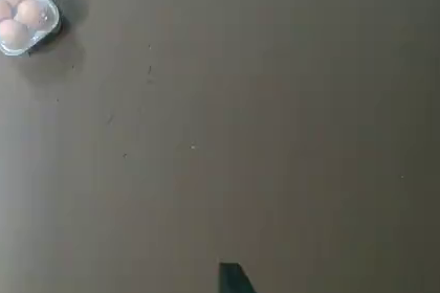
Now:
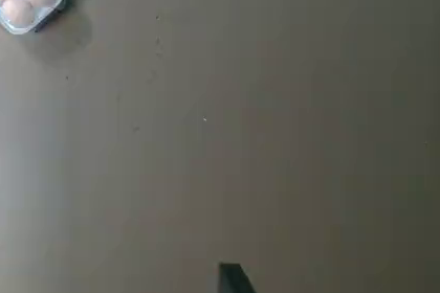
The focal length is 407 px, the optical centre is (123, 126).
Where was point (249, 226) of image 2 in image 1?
[233, 254]
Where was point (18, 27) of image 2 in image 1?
[12, 49]
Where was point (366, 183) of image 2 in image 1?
[346, 215]
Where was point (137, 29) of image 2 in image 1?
[130, 56]
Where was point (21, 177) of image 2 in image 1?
[7, 198]
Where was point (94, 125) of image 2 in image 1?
[83, 148]
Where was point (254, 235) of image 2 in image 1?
[237, 264]
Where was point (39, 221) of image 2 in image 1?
[23, 244]
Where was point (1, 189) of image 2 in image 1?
out of view
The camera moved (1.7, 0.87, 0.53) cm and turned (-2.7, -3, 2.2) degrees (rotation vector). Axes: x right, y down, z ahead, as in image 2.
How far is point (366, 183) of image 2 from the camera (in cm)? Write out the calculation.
Match in image 1: (346, 215)
Lens distortion: small
Corrected for the turn = (346, 215) rotated by (2.7, 3, -2.2) degrees = (375, 188)
Disparity in x = 375 - 366 = 9 px, too small to triangulate
Depth ≈ 59.3 cm
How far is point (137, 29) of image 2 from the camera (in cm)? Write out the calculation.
Match in image 1: (130, 56)
Lens distortion: small
Corrected for the turn = (130, 56) rotated by (2.7, 3, -2.2) degrees = (148, 35)
Disparity in x = 148 - 137 = 11 px
Pixels from centre = 148 - 123 = 25 px
Depth = (focal length × move right - pixels from centre × move ahead) / disparity = (407 × 1.7 - 25 × 0.53) / 11 = (691.9 - 13.25) / 11 = 678.65 / 11 = 61.7 cm
